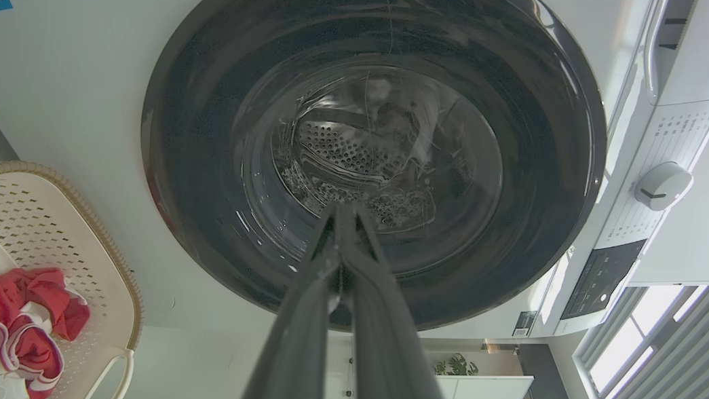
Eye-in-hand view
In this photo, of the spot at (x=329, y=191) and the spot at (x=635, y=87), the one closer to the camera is the spot at (x=635, y=87).
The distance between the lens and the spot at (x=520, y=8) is 27 cm.
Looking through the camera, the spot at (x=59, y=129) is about 38 cm away.
